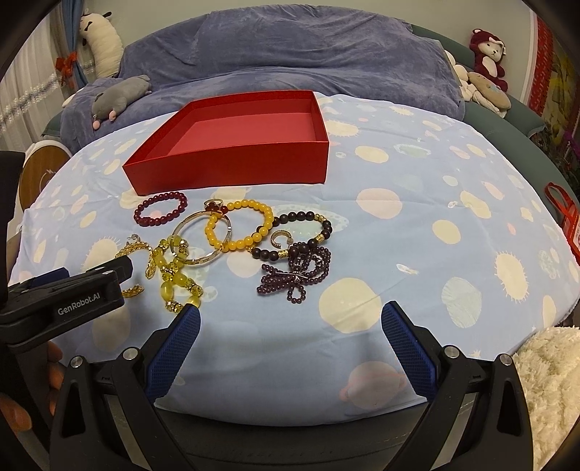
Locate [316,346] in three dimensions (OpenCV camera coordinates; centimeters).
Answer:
(1.6, 6.7, 13.4)

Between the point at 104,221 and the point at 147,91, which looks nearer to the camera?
the point at 104,221

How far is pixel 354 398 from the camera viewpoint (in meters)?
0.111

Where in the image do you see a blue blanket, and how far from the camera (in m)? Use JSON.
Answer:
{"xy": [290, 50], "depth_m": 0.904}

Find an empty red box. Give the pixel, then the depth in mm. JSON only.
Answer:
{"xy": [232, 170], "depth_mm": 218}

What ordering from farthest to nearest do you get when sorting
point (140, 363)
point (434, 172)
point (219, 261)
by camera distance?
point (434, 172) > point (219, 261) > point (140, 363)

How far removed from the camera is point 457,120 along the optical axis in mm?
439

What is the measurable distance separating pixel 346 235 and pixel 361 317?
0.074 metres

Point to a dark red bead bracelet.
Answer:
(161,209)

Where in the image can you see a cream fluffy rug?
(543, 380)

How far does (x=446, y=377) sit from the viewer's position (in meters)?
0.051

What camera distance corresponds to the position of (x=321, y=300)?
15.5 centimetres

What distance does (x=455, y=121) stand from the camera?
16.88 inches

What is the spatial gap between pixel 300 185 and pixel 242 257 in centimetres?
10.3

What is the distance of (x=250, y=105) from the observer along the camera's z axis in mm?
362

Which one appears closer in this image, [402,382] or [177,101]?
[402,382]

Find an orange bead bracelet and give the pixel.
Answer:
(241, 224)

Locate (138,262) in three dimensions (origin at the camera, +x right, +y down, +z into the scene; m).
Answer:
(-0.144, 0.017, 0.177)

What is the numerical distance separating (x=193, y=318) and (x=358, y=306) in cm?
10.8

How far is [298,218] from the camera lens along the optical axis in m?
0.202

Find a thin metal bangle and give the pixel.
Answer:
(201,237)

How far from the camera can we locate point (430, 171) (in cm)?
25.5

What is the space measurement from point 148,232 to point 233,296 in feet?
0.411
